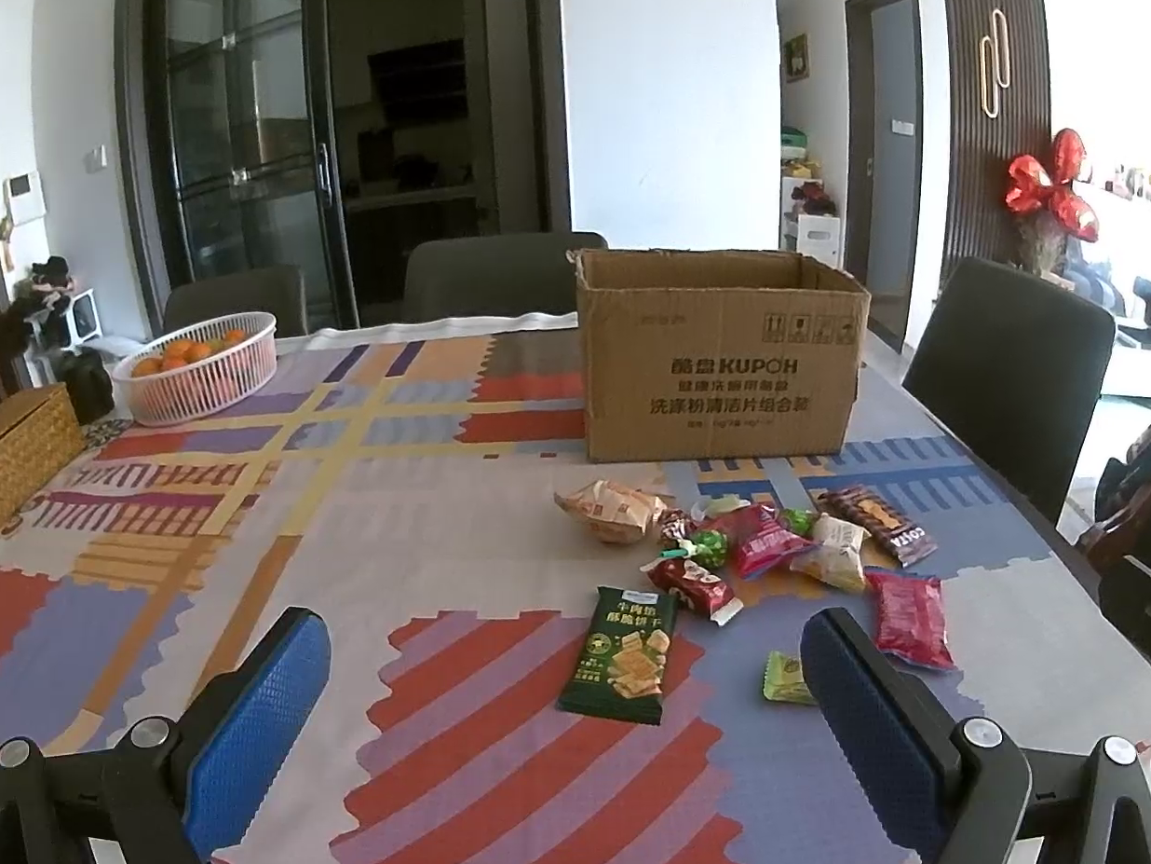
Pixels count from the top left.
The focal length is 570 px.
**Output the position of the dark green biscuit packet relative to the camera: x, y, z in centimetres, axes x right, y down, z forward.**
(3.0, 10.8, 28.8)

